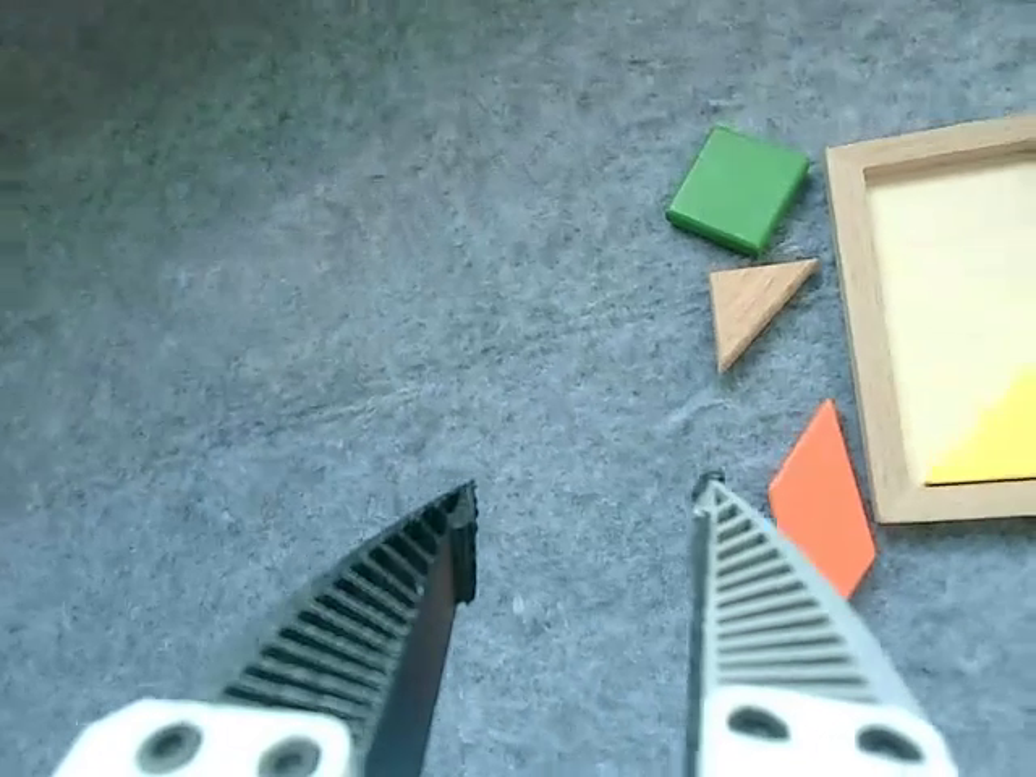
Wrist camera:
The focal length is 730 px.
If the photo were cut vertically halfway between the green square and the yellow triangle at column 997, row 452, would the green square be on the right or left piece?

Left.

Which should a helper touch first if told to work through the objects from right to left in this photo, the yellow triangle at column 997, row 452 or the green square?

The yellow triangle.

In pixel coordinates where y counts downward from the top row, which of the green square or the yellow triangle at column 997, row 452 has the larger y value?

The yellow triangle.

If you convert top-origin pixel y to y-up coordinates using y' = height - y, which has the smaller y', the green square or the yellow triangle at column 997, row 452?

The yellow triangle.

